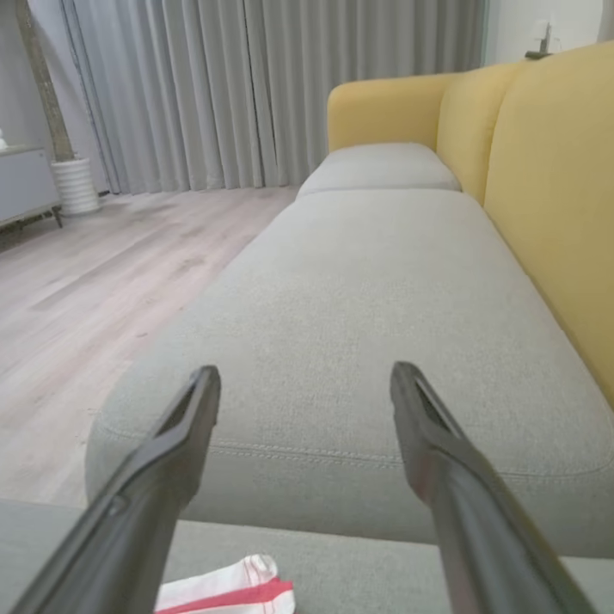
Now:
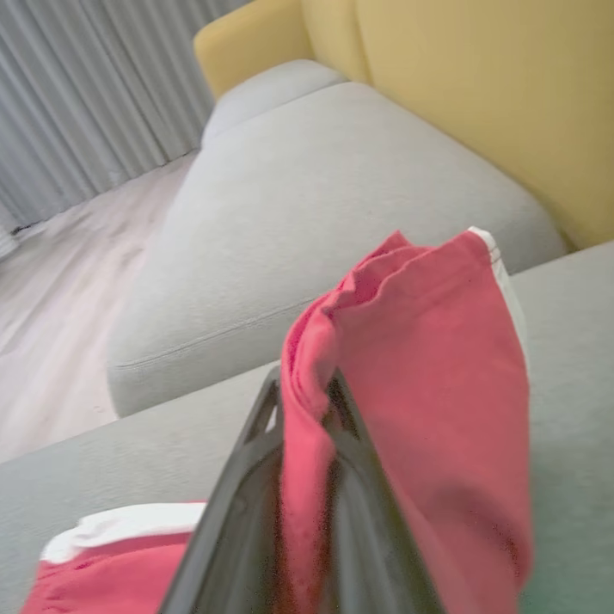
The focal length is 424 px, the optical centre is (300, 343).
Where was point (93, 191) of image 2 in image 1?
[186, 186]
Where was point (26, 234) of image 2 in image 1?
[111, 199]
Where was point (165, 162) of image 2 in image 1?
[261, 185]
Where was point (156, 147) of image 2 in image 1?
[259, 169]
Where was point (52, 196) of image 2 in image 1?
[148, 176]
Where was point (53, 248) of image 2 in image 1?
[127, 224]
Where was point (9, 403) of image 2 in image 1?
[14, 364]
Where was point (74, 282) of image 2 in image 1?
[129, 266]
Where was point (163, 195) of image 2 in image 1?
[245, 216]
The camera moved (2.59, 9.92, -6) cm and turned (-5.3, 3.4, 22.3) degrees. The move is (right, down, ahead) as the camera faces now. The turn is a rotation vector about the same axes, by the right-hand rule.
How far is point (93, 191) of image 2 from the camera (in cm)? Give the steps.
Match in image 1: (186, 186)
Lens distortion: small
Corrected for the turn = (186, 186) rotated by (5.3, -3.4, -22.3) degrees = (92, 201)
Disparity in y = 201 - 191 = 10 px
Pixels from centre = 201 - 343 = -142 px
Depth = (focal length * move down - pixels from centre * move ahead) / disparity = (424 * 9.92 - (-142) * (-6)) / 10 = (4206.08 - 852) / 10 = 3354.08 / 10 = 335.4 cm
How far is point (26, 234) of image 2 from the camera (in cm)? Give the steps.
Match in image 1: (111, 199)
Lens distortion: small
Corrected for the turn = (111, 199) rotated by (5.3, -3.4, -22.3) degrees = (23, 243)
Disparity in y = 243 - 234 = 9 px, too small to triangulate
Depth by eye ~ 326.8 cm
